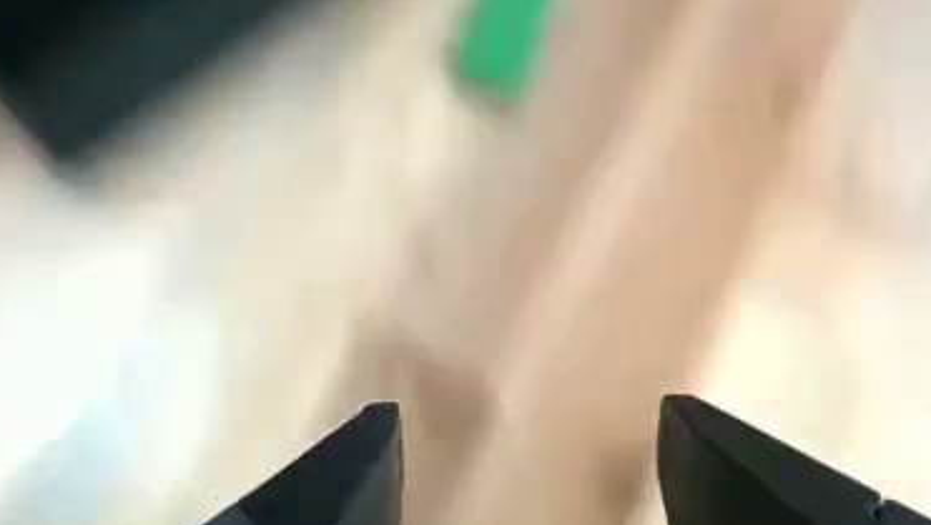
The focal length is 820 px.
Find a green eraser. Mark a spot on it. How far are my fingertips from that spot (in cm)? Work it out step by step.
Where the fingertips would meet: pixel (539, 438), depth: about 11.0 cm
Green eraser: pixel (513, 8), depth: about 21.6 cm
Ahead = object depth - fingertip depth = 21.6 - 11.0 = 10.6 cm
Right of the fingertips: about 0.3 cm
Down from the fingertips: about -9.6 cm
Straight-line distance = sqrt(ahead^2 + right^2 + down^2) = sqrt(10.6^2 + 0.3^2 + (-9.6)^2) = 14.3 cm
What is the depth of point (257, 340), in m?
0.189
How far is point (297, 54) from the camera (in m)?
0.206
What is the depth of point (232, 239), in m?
0.192
